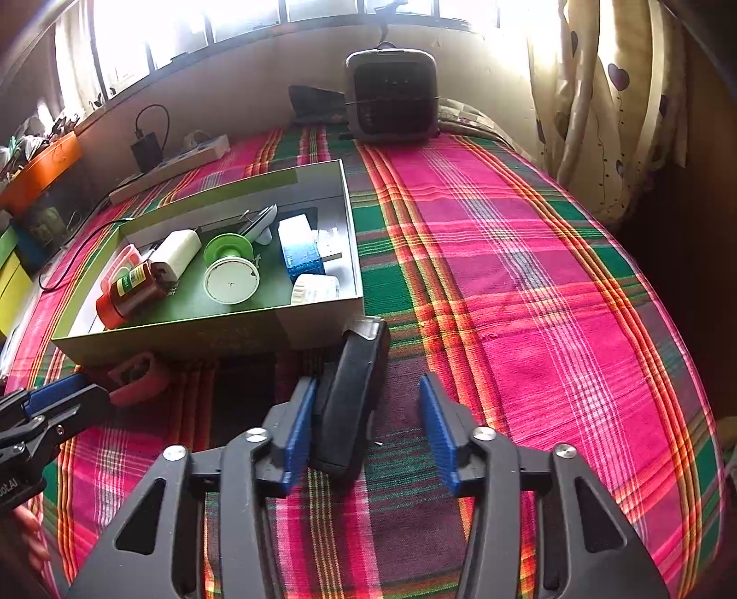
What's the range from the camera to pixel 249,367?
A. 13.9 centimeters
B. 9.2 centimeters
A
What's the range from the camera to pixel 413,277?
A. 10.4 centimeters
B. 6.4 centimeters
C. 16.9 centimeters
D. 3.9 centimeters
C
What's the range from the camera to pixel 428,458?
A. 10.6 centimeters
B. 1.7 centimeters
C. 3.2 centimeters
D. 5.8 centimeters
A
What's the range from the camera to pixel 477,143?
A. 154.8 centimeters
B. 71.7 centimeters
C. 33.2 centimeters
C
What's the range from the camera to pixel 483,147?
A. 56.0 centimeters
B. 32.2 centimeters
B
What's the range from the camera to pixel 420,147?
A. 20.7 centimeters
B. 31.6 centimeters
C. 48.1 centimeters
B
